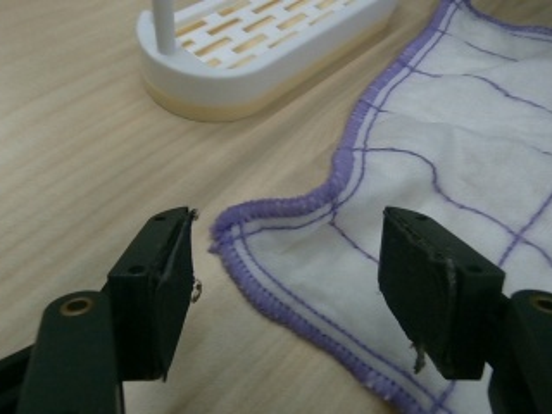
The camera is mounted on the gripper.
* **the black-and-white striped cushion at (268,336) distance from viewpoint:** black-and-white striped cushion not visible
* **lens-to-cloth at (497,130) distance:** 188 millimeters
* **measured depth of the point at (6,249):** 122 millimeters
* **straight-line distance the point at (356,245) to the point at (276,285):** 35 millimeters
